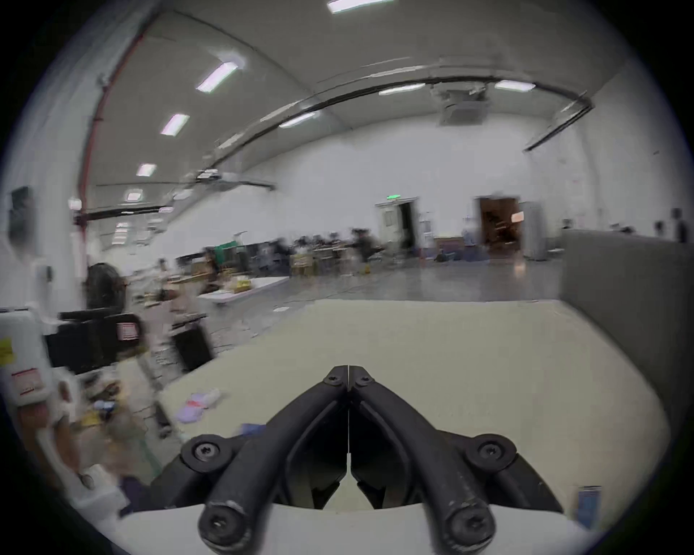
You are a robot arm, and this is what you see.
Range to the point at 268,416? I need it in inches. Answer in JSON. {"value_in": 21.3}
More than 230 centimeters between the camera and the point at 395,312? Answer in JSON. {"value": false}
